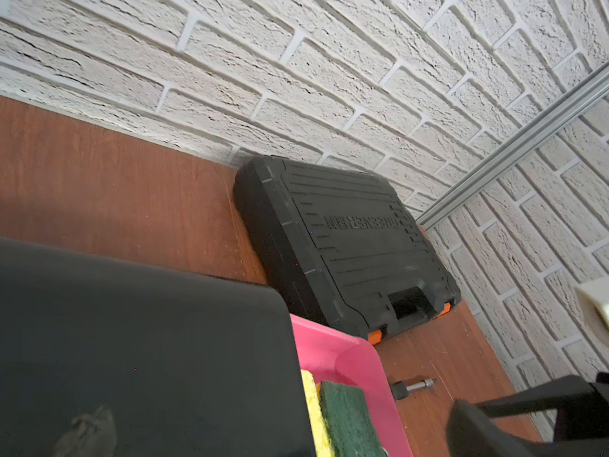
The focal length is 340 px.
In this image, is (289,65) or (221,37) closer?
(221,37)

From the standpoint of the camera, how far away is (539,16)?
0.540 m

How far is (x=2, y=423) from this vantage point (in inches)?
3.78

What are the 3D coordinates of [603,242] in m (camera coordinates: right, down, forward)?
(0.558, 0.024, 0.669)

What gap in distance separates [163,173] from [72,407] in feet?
1.225

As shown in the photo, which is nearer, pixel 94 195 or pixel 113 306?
pixel 113 306

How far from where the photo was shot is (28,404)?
0.102 m

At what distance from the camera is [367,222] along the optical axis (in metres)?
0.539

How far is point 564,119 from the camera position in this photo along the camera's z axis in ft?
2.356

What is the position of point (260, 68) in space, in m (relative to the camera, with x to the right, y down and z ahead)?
(-0.063, -0.208, 0.463)

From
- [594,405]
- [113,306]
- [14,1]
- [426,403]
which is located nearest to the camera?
[113,306]

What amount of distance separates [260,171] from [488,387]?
0.571m

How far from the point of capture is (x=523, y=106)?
2.304ft

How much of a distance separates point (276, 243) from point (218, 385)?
285 millimetres

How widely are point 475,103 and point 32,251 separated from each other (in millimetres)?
715

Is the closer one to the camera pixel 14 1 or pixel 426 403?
pixel 14 1

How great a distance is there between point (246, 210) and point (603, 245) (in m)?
0.673

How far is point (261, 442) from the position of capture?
0.471 feet

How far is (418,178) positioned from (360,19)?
41.1 centimetres

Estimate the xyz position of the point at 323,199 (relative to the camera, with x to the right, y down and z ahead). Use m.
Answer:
(0.026, -0.039, 0.498)

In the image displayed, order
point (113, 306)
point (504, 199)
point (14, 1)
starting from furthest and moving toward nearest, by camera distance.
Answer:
point (504, 199) → point (14, 1) → point (113, 306)

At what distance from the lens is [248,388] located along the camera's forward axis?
0.505 ft

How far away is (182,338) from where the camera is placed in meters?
0.147
